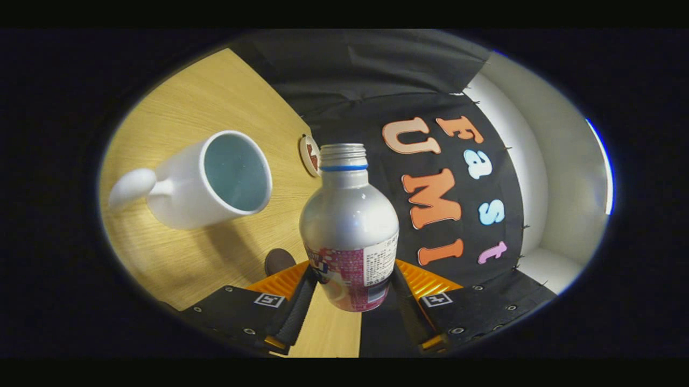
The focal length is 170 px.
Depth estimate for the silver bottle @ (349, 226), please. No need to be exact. ~9 cm
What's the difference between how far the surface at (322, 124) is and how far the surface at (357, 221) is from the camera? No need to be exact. ~74 cm
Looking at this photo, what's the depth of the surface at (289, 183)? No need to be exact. ~47 cm
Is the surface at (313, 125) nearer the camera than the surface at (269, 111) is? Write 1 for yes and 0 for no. 0
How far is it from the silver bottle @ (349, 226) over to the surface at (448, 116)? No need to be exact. ~103 cm
